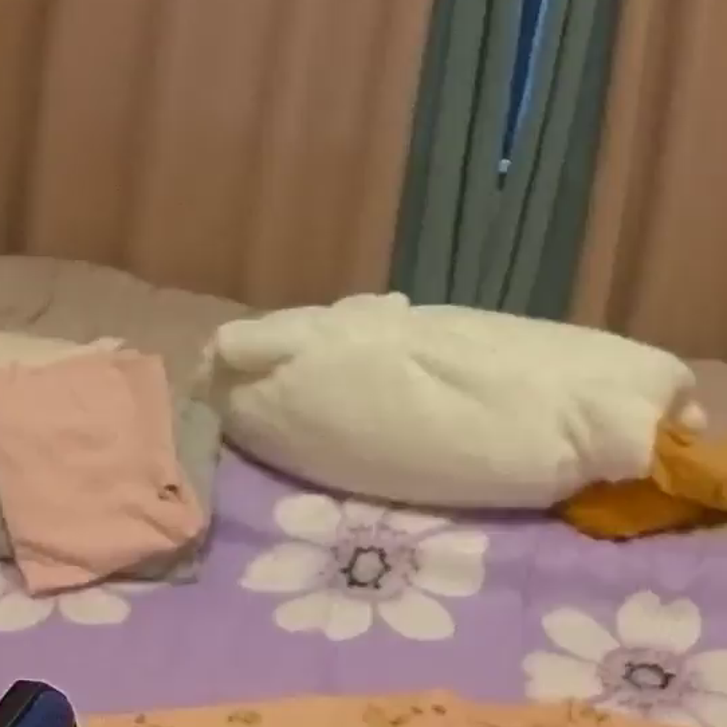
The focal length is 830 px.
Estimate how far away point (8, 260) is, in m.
1.393
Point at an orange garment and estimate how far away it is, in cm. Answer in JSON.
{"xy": [696, 478], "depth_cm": 83.0}
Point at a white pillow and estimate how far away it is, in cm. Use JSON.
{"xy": [376, 393], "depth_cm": 79.7}
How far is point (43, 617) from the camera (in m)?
0.650
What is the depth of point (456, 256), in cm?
149.7
